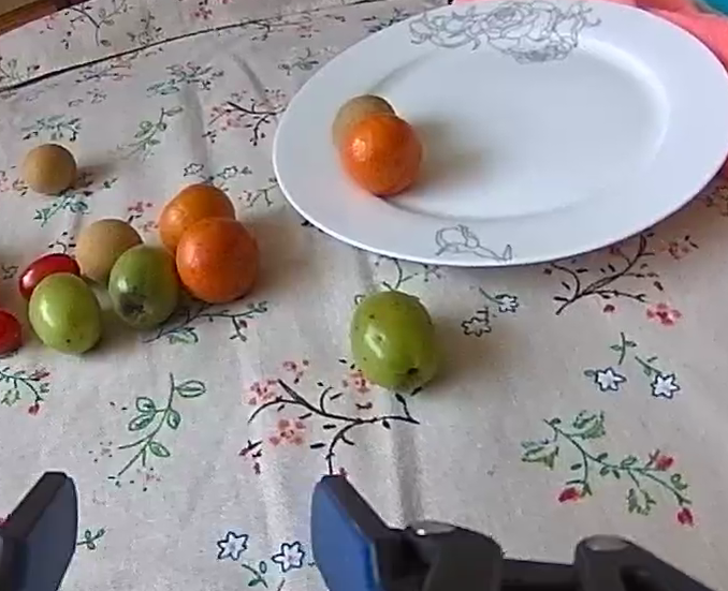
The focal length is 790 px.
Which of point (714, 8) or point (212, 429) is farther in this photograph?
point (714, 8)

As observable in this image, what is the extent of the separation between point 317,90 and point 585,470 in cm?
23.3

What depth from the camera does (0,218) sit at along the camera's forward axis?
1.237 ft

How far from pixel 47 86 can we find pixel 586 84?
1.143 feet

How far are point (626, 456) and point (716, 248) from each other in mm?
99

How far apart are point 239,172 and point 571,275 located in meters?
0.164

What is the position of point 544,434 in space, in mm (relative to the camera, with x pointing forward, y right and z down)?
(235, 55, 41)

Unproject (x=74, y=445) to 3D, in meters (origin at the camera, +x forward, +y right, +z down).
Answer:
(0.257, -0.098, 0.052)

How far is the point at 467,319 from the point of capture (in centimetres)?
27.1

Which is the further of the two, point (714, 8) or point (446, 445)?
point (714, 8)

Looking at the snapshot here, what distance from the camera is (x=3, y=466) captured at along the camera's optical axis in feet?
0.837

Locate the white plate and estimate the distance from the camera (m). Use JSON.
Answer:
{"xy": [610, 185], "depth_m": 0.297}

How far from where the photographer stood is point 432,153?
33.8 cm

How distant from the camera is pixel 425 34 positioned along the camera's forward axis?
400mm

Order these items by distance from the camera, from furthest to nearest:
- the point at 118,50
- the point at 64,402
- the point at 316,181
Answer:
the point at 118,50 → the point at 316,181 → the point at 64,402

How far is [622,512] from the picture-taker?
0.212 metres

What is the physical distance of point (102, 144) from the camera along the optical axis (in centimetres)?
41.0

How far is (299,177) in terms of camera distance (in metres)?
0.331
